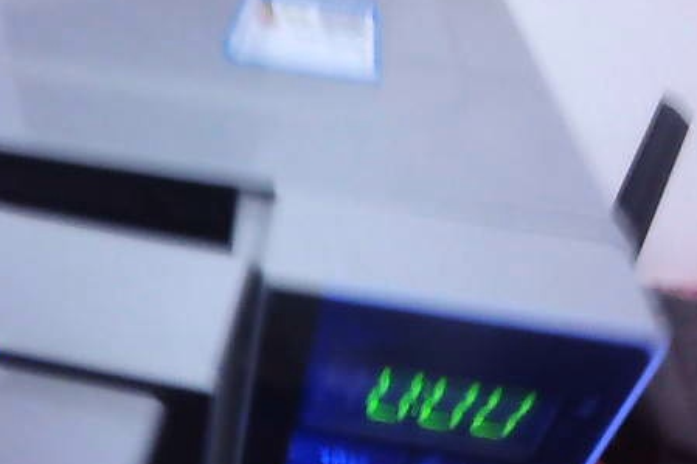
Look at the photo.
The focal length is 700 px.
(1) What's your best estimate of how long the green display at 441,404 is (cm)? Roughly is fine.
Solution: Around 3 cm
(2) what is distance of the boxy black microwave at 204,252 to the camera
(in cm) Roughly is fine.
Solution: Around 14 cm
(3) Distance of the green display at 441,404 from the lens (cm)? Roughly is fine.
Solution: Around 15 cm
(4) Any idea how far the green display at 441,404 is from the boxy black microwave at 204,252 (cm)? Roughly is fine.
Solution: Around 6 cm
